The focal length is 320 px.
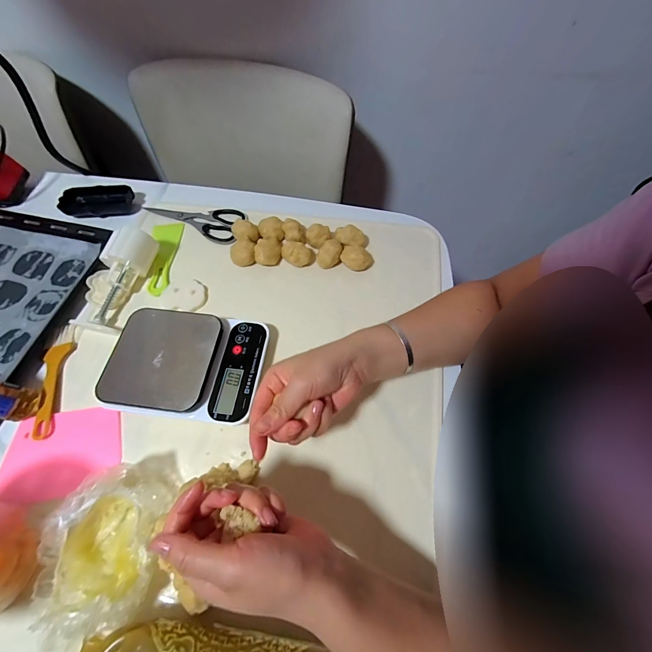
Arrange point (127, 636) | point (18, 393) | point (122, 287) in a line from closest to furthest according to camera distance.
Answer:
point (127, 636) < point (18, 393) < point (122, 287)

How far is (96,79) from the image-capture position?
75.5cm

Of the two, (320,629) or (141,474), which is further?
(141,474)

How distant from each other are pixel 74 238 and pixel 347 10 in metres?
0.546

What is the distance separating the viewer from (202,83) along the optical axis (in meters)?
0.551

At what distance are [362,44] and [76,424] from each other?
28.06 inches

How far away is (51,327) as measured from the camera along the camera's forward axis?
43.2cm

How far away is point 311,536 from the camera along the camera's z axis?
0.243 metres

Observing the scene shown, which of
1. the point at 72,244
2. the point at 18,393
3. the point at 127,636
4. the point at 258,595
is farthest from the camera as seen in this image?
the point at 72,244

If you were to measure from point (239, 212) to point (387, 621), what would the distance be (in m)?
0.528

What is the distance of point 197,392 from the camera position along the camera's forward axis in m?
0.356

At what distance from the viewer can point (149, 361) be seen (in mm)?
374

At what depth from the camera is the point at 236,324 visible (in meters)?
0.411

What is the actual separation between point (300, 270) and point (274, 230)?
3.01 inches

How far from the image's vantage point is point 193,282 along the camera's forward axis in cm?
46.1

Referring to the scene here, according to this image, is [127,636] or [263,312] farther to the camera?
[263,312]

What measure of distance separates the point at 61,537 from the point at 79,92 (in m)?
0.852

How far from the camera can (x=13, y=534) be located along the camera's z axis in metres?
0.287

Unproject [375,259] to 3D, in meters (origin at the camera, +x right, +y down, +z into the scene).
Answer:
(0.076, -0.102, 0.480)

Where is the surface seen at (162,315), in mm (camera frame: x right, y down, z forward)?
(-206, -14, 402)

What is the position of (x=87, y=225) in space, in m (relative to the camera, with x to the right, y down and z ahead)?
(-0.383, -0.163, 0.512)

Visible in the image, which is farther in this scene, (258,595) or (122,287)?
(122,287)

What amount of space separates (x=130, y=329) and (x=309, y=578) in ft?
1.101
